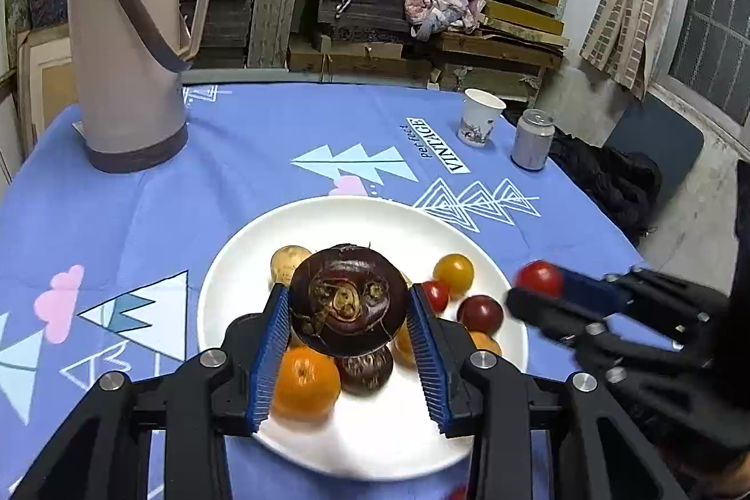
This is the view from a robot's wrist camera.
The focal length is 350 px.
the dark brown fruit at (349, 298) - width: 0.039 metres
closest to lens, the dark brown fruit at (349, 298) or the orange at (308, 385): The dark brown fruit
the white plate at (409, 447) depth estimate: 0.190 metres
